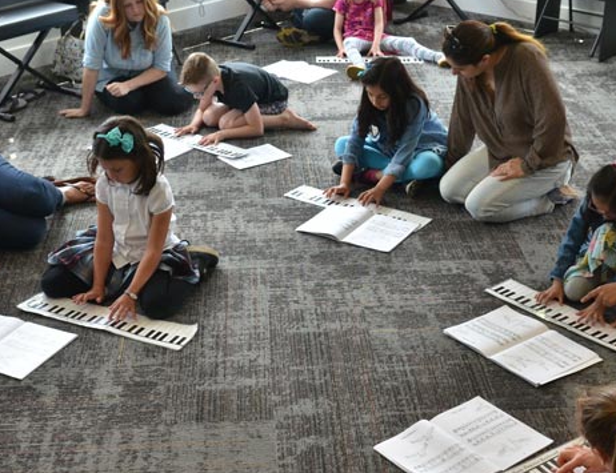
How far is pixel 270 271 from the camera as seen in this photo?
3.75 metres

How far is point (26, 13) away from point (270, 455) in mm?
3484

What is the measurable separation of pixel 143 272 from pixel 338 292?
700mm

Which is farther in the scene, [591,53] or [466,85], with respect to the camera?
[591,53]

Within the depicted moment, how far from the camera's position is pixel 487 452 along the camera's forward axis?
8.92 ft

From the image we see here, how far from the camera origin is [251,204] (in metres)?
4.28

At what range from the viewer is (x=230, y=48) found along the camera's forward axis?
6.41 m

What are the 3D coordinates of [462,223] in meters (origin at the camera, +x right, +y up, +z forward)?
(0.63, 0.05, 4.10)

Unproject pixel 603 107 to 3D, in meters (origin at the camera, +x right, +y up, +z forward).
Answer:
(1.55, 0.68, 5.31)

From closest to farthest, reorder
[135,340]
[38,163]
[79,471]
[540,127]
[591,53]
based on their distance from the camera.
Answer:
[79,471] < [135,340] < [540,127] < [38,163] < [591,53]

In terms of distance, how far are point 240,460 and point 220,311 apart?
0.84 meters

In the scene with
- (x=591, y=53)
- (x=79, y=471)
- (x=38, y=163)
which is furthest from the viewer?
(x=591, y=53)

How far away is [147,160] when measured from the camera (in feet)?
10.7

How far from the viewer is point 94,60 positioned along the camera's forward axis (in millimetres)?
5225

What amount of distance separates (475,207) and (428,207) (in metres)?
0.26

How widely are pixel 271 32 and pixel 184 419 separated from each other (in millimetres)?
4252

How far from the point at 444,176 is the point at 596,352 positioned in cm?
129

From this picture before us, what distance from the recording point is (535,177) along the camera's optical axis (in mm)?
4031

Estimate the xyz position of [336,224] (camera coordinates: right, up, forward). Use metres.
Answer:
(0.11, 0.05, 4.03)

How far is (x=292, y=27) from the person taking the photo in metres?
6.55

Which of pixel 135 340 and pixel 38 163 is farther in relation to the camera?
pixel 38 163

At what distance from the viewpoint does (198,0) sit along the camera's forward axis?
22.6ft

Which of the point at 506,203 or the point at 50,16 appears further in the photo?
the point at 50,16
